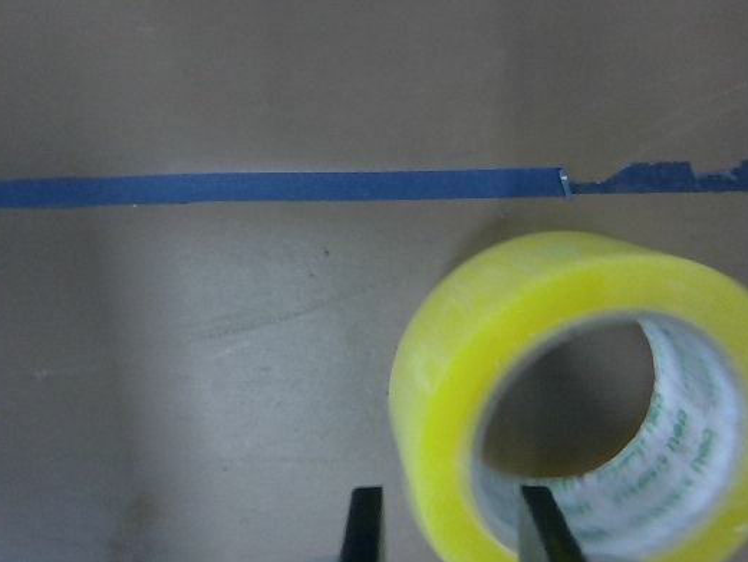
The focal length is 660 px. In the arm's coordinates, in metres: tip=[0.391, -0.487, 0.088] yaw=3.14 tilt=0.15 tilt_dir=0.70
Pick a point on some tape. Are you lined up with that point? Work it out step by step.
Tape: at (676, 502)
Going straight down, the gripper lands at: (455, 480)
Offset right in the image ≈ 0.069 m
Offset up in the image ≈ -0.020 m
Image right, in the arm's axes = (cos(yaw), sin(yaw)) = (cos(3.14), sin(3.14)) = (-1.000, 0.002)
Image up, in the arm's axes = (-sin(yaw), cos(yaw)) = (-0.002, -1.000)
Move = offset right * image right + offset up * image up = 0.069 * (-1.000, 0.002) + (-0.020) * (-0.002, -1.000) = (-0.069, 0.020) m
New position = tip + move = (0.391, -0.487) + (-0.069, 0.020) = (0.322, -0.467) m
Length of the move = sqrt((-0.069)^2 + 0.020^2) = 0.072 m
Lined up (within 0.02 m)? 0.072 >= 0.02, so no
